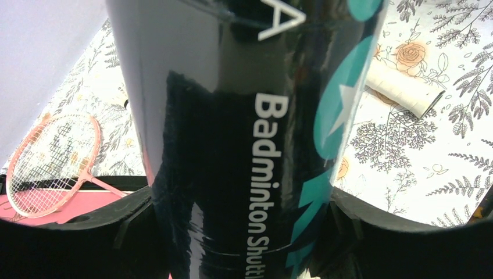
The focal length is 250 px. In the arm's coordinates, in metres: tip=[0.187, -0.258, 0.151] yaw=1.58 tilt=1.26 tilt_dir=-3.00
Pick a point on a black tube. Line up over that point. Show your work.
Black tube: pixel (240, 75)
Spot straight below the gripper: (297, 201)
Offset right in the picture ≈ 0.042 m (measured in the arm's xy plane; from this camera angle, the point appears left of the landing spot)
Offset up in the picture ≈ -0.005 m (measured in the arm's xy plane; from this camera angle, the point appears above the landing spot)
Picture right, in the arm's axes = (cos(yaw), sin(yaw)) = (cos(1.58), sin(1.58)) = (-0.009, 1.000)
Picture up, in the arm's axes = (-sin(yaw), cos(yaw)) = (-1.000, -0.009)
Move = offset right × picture right + offset up × picture up = 0.042 × (-0.009, 1.000) + (-0.005) × (-1.000, -0.009) = (0.005, 0.042) m
Target = tip + move = (0.187, -0.258) + (0.005, 0.042) = (0.192, -0.216) m
Distance to move = √(0.005² + 0.042²) = 0.042 m
Already lined up (within 0.02 m)? 0.042 ≥ 0.02, so no
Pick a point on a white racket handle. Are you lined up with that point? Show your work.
White racket handle: pixel (415, 95)
Spot straight below the gripper: (297, 201)
Offset right in the picture ≈ 0.125 m
Offset up in the picture ≈ 0.087 m
Picture right, in the arm's axes = (cos(yaw), sin(yaw)) = (cos(1.58), sin(1.58)) = (-0.009, 1.000)
Picture up, in the arm's axes = (-sin(yaw), cos(yaw)) = (-1.000, -0.009)
Move = offset right × picture right + offset up × picture up = 0.125 × (-0.009, 1.000) + 0.087 × (-1.000, -0.009) = (-0.088, 0.124) m
Target = tip + move = (0.187, -0.258) + (-0.088, 0.124) = (0.099, -0.134) m
Distance to move = √((-0.088)² + 0.124²) = 0.152 m
Lined up (within 0.02 m)? 0.152 ≥ 0.02, so no
